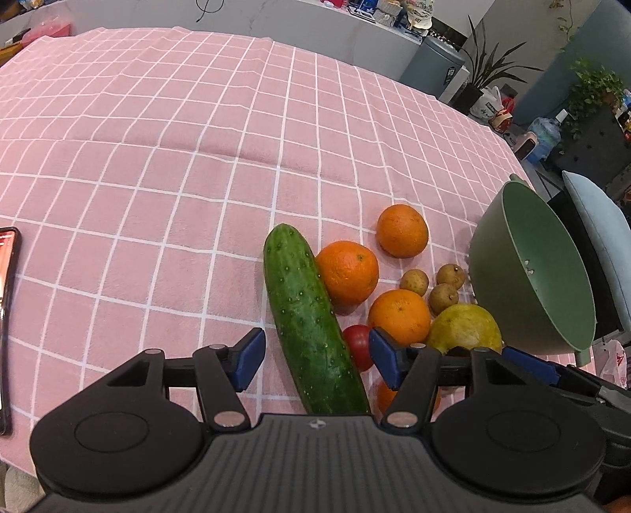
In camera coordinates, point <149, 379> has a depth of 0.072 m.
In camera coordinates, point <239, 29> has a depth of 1.140 m.
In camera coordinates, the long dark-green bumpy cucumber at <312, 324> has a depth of 0.163 m.
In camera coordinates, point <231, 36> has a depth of 0.381 m.
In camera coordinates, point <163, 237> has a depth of 0.192 m.
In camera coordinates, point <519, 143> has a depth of 1.634 m.
